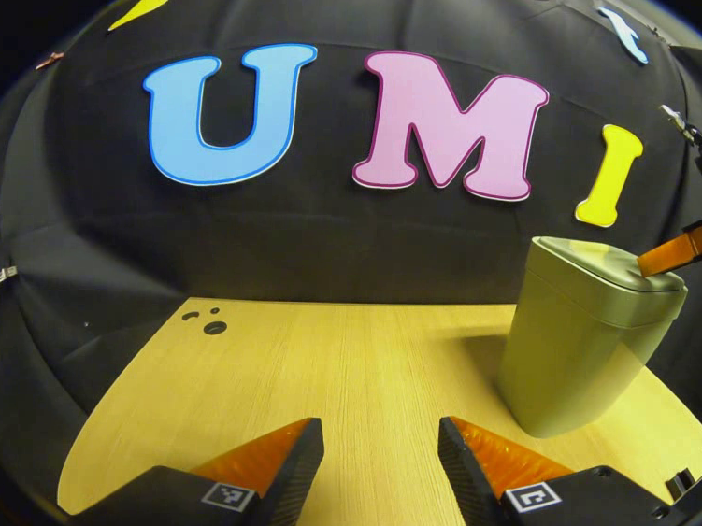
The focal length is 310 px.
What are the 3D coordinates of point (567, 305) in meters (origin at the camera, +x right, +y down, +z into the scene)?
(0.246, 0.049, 0.272)

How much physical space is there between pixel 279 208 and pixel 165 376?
40.4 cm

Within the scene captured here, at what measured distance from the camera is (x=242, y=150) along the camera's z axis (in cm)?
43.2

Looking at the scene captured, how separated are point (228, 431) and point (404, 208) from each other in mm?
497

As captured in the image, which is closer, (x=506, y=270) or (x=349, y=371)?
(x=349, y=371)

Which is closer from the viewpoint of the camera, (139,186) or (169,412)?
(169,412)

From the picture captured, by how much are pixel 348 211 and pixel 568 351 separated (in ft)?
1.387

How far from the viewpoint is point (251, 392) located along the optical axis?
1.365 ft

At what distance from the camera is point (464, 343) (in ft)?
1.803

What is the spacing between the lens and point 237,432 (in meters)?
0.337

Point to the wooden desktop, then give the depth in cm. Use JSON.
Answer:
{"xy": [339, 385], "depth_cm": 44.3}

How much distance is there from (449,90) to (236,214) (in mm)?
437

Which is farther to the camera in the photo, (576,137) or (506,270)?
(506,270)

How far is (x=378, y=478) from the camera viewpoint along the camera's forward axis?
275mm

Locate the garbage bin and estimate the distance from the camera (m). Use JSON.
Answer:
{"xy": [582, 348], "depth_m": 0.247}

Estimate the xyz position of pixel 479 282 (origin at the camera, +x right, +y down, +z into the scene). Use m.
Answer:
(0.283, 0.045, 0.611)

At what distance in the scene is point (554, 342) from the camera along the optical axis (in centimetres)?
29.3

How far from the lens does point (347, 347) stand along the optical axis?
1.778ft

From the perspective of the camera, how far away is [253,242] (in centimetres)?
56.0
